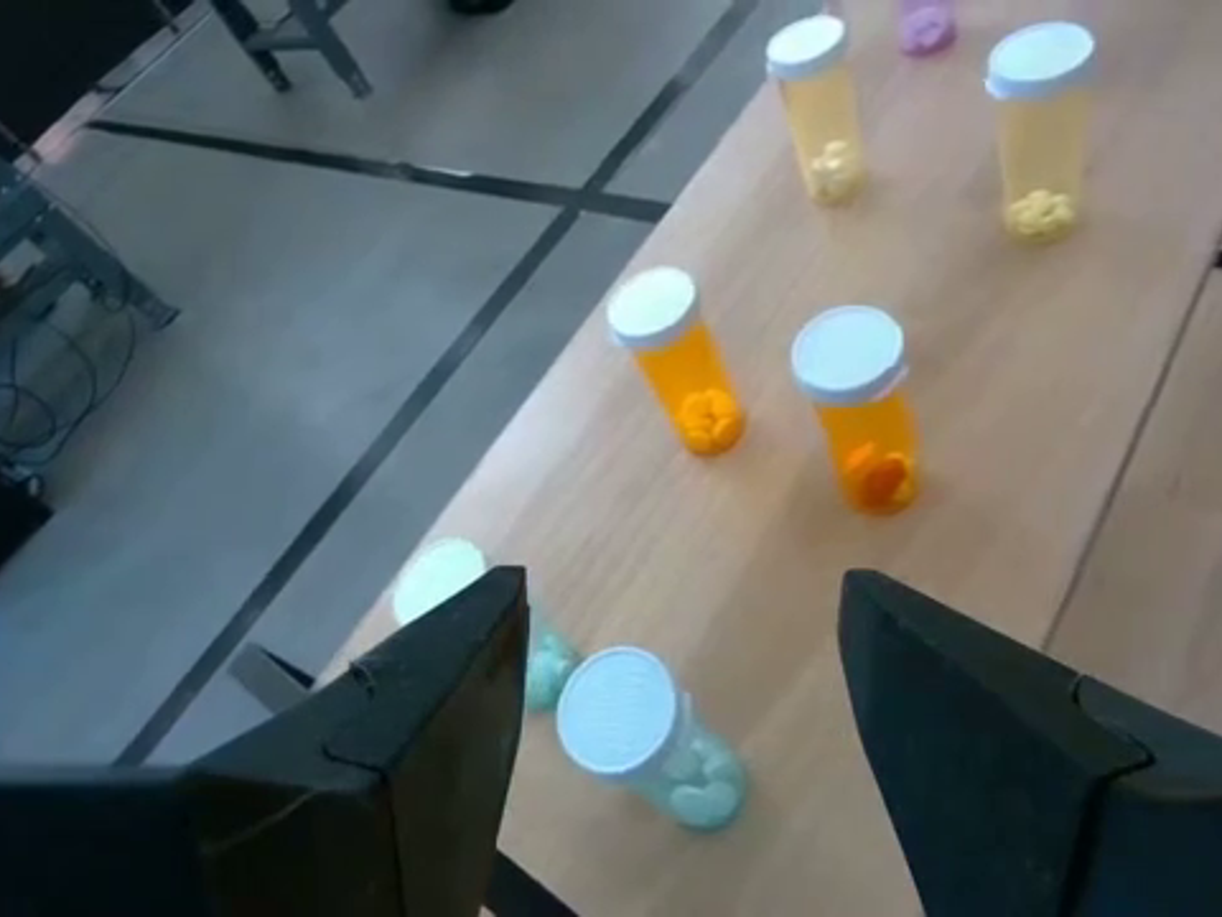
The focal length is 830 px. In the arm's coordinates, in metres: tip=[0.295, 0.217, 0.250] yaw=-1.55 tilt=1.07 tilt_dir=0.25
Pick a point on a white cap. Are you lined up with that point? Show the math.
White cap: pixel (1039, 62)
Where the gripper would land, going straight down: (856, 828)
Gap right in the picture ≈ 0.093 m
Gap up in the picture ≈ 0.171 m
Picture right, in the arm's axes = (cos(yaw), sin(yaw)) = (cos(-1.55), sin(-1.55)) = (0.021, -1.000)
Picture up, in the arm's axes = (-sin(yaw), cos(yaw)) = (1.000, 0.021)
Move = gap right × picture right + gap up × picture up = 0.093 × (0.021, -1.000) + 0.171 × (1.000, 0.021) = (0.173, -0.089) m
New position = tip + move = (0.295, 0.217) + (0.173, -0.089) = (0.468, 0.128) m
Length of the move = √(0.173² + (-0.089)²) = 0.195 m
Lined up (within 0.02 m)? 0.195 ≥ 0.02, so no
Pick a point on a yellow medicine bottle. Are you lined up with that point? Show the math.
Yellow medicine bottle: pixel (655, 322)
Where the gripper would land, going straight down: (856, 828)
Gap right in the picture ≈ -0.023 m
Gap up in the picture ≈ 0.117 m
Picture right, in the arm's axes = (cos(yaw), sin(yaw)) = (cos(-1.55), sin(-1.55)) = (0.021, -1.000)
Picture up, in the arm's axes = (-sin(yaw), cos(yaw)) = (1.000, 0.021)
Move = gap right × picture right + gap up × picture up = -0.023 × (0.021, -1.000) + 0.117 × (1.000, 0.021) = (0.117, 0.025) m
New position = tip + move = (0.295, 0.217) + (0.117, 0.025) = (0.412, 0.242) m
Length of the move = √(0.117² + 0.025²) = 0.120 m
Lined up (within 0.02 m)? 0.120 ≥ 0.02, so no
